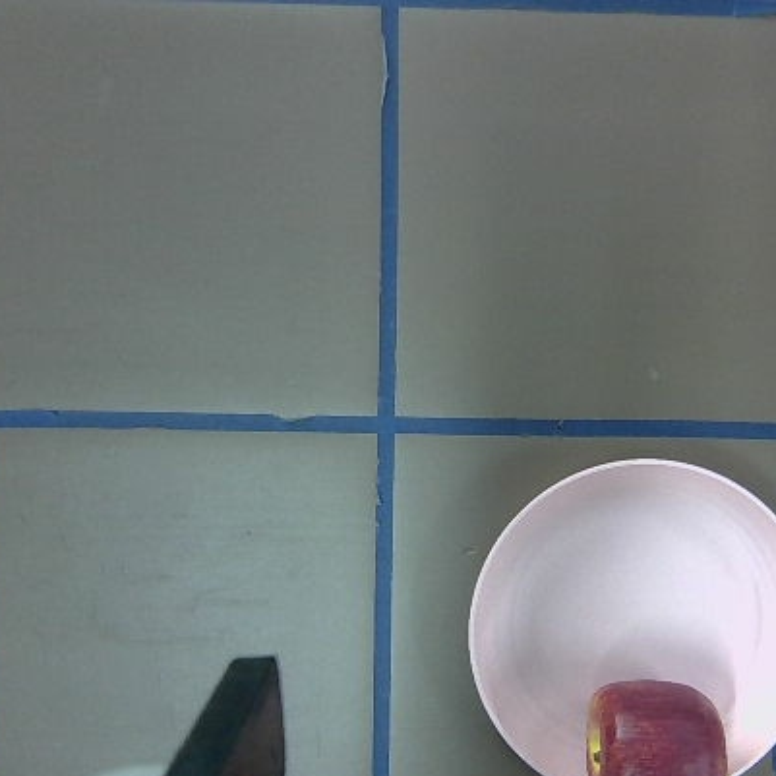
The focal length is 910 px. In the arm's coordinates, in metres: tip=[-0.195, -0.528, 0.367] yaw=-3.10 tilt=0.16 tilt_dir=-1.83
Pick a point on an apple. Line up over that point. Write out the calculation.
Apple: pixel (653, 753)
Going straight down, the gripper lands at: (491, 493)
Offset right in the picture ~ 0.079 m
Offset up in the picture ~ -0.127 m
Picture right, in the arm's axes = (cos(yaw), sin(yaw)) = (cos(-3.10), sin(-3.10)) = (-0.999, -0.042)
Picture up, in the arm's axes = (-sin(yaw), cos(yaw)) = (0.042, -0.999)
Move = offset right * picture right + offset up * picture up = 0.079 * (-0.999, -0.042) + (-0.127) * (0.042, -0.999) = (-0.084, 0.124) m
Target = tip + move = (-0.195, -0.528) + (-0.084, 0.124) = (-0.279, -0.404) m
Length of the move = sqrt((-0.084)**2 + 0.124**2) = 0.150 m
Lined up already (within 0.02 m)? 0.150 >= 0.02, so no
